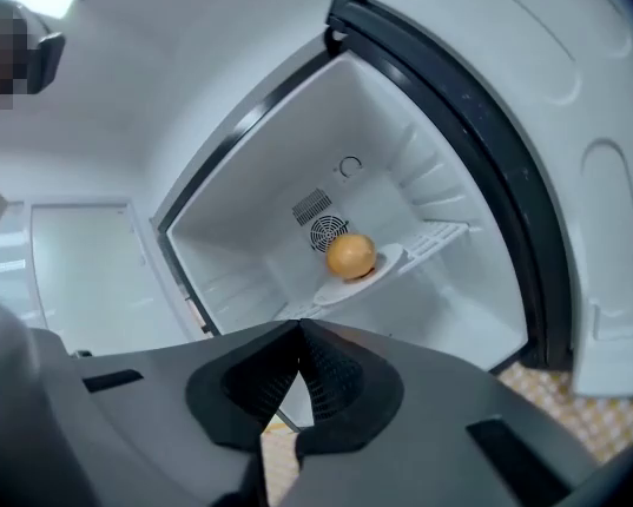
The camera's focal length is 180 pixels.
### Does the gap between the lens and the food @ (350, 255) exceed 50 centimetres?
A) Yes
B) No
B) No

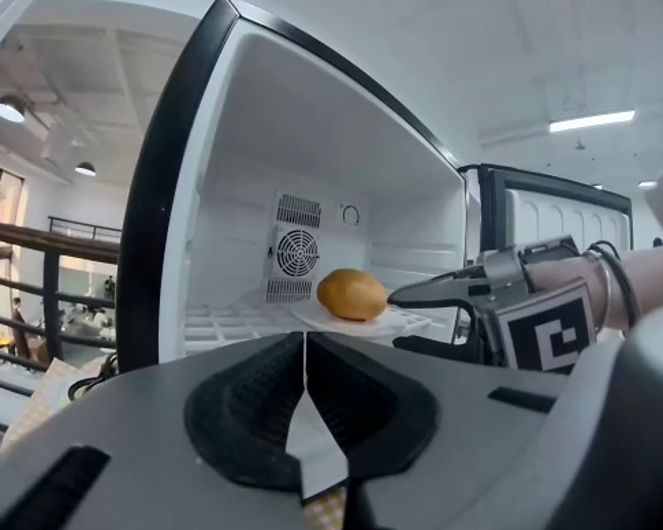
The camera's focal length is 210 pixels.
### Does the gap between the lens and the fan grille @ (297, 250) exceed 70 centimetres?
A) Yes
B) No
B) No

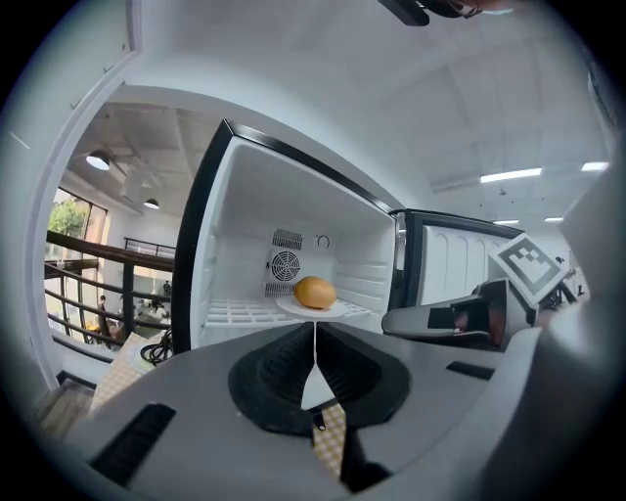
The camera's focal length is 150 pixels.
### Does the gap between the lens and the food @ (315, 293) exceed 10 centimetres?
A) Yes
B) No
A) Yes

